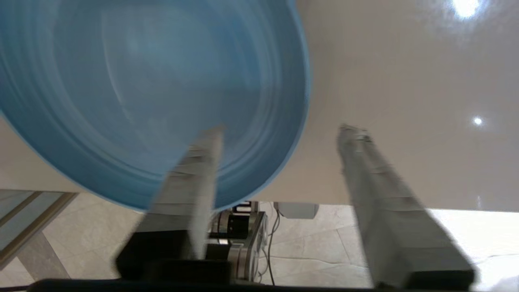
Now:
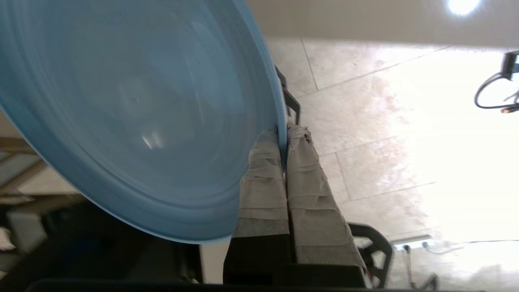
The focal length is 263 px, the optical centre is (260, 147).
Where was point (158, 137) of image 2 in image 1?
out of view
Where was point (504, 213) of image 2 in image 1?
out of view
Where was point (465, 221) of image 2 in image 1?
[486, 239]
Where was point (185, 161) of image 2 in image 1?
out of view
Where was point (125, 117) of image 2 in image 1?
out of view
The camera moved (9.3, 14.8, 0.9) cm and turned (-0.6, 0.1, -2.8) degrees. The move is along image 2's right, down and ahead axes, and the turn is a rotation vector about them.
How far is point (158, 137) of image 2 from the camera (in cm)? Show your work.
Same point in image 1: out of view, so can't triangulate
Depth ≈ 19.2 cm
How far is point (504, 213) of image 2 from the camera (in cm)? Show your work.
Same point in image 1: out of view, so can't triangulate
Depth ≈ 137.8 cm
